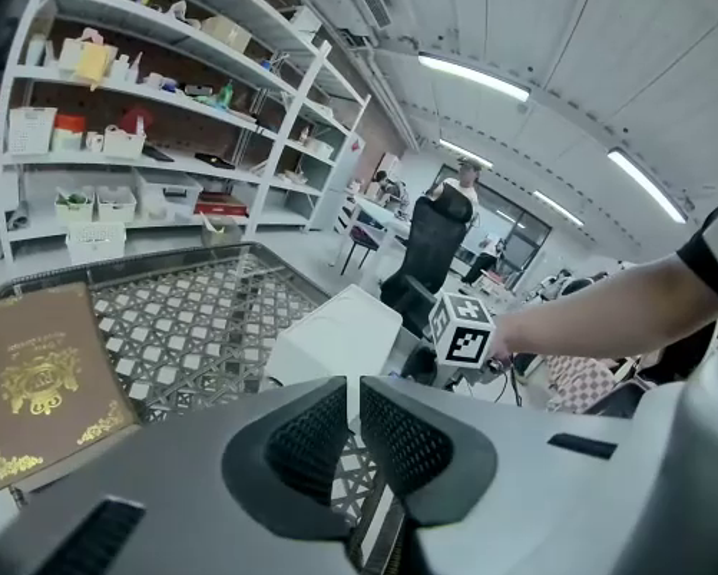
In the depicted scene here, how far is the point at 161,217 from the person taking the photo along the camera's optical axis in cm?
110.9

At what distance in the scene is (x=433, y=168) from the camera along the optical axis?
14.988ft

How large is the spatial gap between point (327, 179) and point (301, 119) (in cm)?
82.9

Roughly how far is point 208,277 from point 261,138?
2.325m

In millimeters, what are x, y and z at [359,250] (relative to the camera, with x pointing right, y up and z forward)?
(-1, 539, 3083)

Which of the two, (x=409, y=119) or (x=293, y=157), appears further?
(x=409, y=119)

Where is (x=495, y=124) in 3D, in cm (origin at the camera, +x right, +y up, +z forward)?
(220.5, 257.3, 257.0)

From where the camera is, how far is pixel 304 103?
152.7 centimetres

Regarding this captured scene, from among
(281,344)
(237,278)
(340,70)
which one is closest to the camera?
(281,344)

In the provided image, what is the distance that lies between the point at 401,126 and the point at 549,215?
4.060 meters

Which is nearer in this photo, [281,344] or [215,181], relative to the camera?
[281,344]

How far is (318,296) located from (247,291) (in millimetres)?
172

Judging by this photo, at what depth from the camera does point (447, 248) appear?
126.9cm

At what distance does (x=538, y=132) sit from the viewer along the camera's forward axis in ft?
6.815

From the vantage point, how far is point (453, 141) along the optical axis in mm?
3876

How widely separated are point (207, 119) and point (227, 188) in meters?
0.746

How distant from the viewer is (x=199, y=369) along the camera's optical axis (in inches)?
10.05

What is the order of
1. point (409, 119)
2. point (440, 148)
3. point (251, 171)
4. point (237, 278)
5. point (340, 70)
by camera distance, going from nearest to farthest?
point (237, 278)
point (251, 171)
point (340, 70)
point (409, 119)
point (440, 148)

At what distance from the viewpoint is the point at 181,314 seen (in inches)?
11.93

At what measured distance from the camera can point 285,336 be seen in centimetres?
27.2

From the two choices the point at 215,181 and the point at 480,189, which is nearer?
the point at 215,181

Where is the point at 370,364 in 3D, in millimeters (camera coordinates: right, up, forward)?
(17, -117, 320)

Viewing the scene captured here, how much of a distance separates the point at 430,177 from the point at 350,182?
6.737ft
